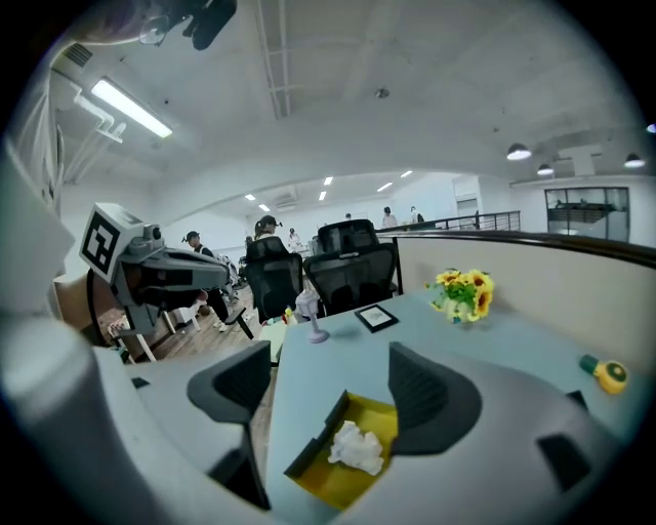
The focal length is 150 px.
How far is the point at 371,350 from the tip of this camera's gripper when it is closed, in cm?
40.5

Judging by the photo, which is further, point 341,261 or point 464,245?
point 341,261

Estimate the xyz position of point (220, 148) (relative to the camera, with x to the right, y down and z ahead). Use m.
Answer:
(-1.952, -2.070, 2.058)

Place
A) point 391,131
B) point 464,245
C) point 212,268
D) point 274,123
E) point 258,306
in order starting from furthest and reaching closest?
point 391,131 → point 274,123 → point 258,306 → point 464,245 → point 212,268

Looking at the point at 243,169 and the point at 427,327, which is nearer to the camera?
the point at 427,327

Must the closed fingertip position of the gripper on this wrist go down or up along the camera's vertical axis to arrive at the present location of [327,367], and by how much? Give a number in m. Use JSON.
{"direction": "down", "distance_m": 0.246}

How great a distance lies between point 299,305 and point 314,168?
2.595 meters

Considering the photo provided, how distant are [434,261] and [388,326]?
501 millimetres

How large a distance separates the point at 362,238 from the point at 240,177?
8.528ft

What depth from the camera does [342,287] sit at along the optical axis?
2.977 feet

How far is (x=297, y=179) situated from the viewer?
2399 millimetres

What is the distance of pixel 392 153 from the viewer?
2.486 m

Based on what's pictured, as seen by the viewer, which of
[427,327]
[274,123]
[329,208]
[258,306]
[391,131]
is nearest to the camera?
[427,327]

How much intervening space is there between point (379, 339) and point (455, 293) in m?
0.291

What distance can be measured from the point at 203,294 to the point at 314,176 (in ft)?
8.847

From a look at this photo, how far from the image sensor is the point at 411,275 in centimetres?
100.0

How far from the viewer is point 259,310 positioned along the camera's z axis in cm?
127.5

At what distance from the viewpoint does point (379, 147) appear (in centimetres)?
243.0

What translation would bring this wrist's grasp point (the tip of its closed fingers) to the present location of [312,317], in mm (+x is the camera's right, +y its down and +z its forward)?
(-53, 136, 413)

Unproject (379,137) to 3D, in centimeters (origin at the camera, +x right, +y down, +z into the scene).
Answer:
(95.2, -236.7, 237.6)

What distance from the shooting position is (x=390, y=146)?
96.11 inches

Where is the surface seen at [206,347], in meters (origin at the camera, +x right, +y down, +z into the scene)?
(-1.710, 1.172, 1.659)

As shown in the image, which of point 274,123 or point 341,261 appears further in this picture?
point 274,123

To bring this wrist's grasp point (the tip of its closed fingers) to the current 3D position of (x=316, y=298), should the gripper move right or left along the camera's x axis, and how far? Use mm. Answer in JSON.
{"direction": "left", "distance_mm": 36}

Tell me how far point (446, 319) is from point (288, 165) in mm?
2856

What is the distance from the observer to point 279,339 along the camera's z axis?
0.954 metres

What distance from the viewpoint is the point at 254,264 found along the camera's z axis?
1206 millimetres
